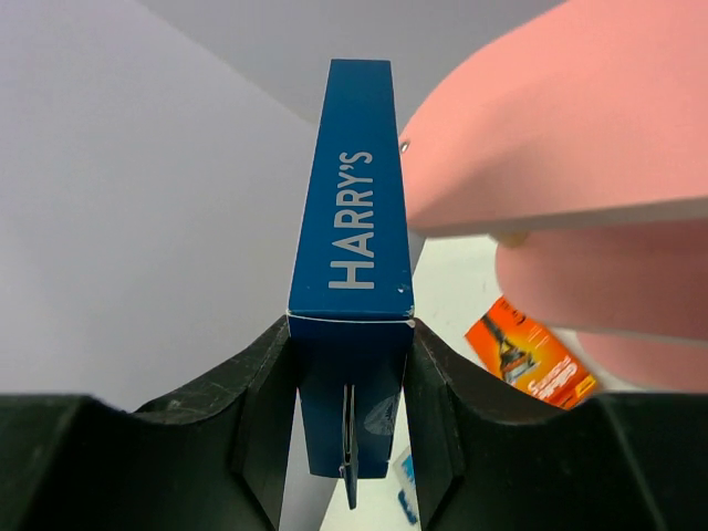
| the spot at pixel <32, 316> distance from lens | 57 centimetres |
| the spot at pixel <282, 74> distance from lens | 70 centimetres |
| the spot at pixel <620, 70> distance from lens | 23 centimetres |
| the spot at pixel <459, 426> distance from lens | 6 centimetres |
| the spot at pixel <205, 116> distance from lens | 71 centimetres |
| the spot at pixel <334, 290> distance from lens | 12 centimetres |
